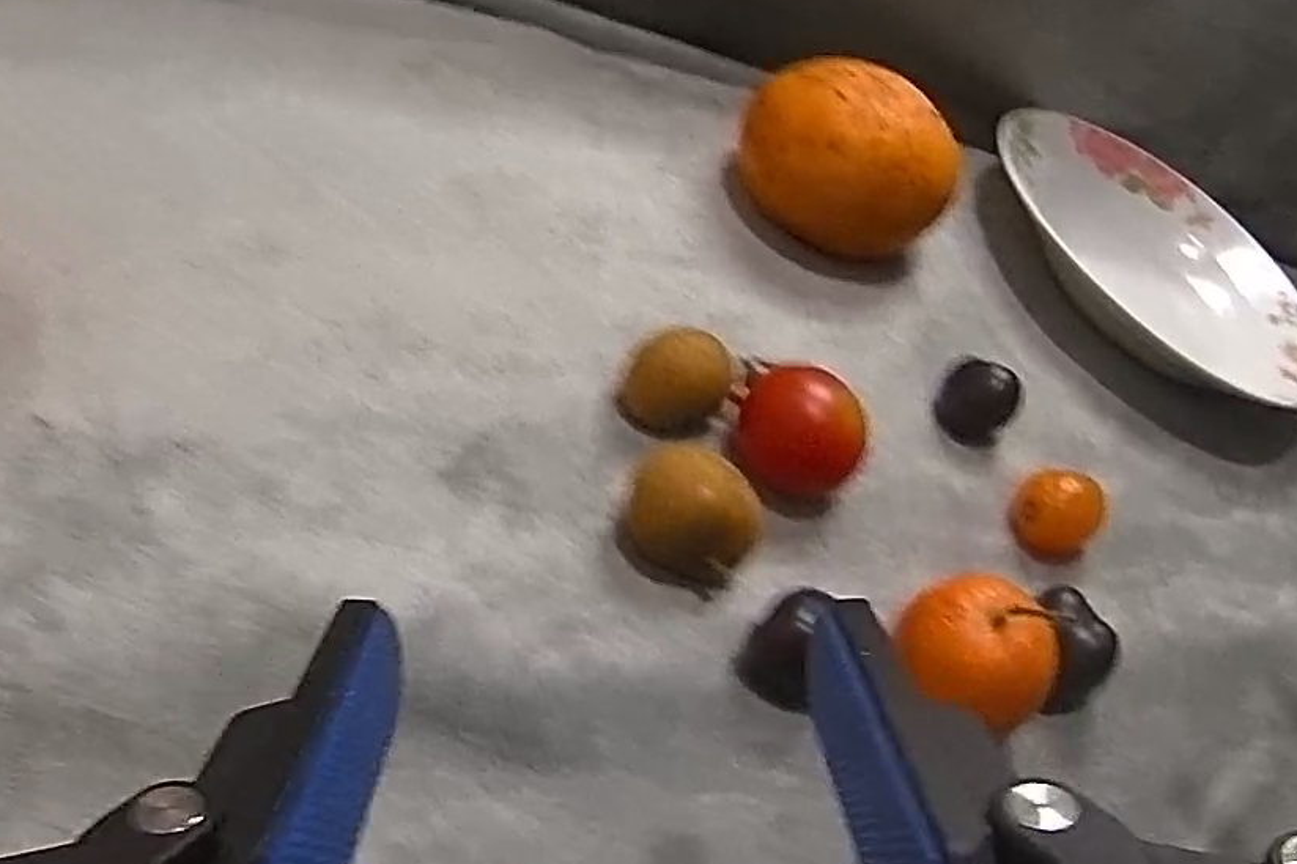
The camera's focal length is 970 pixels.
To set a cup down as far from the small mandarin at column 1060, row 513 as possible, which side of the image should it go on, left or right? left
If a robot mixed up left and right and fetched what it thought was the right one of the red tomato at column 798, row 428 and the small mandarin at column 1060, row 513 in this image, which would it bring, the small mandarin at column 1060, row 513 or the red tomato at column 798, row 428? the red tomato
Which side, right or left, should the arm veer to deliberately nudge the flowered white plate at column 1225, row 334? right
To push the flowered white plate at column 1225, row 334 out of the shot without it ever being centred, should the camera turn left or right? left
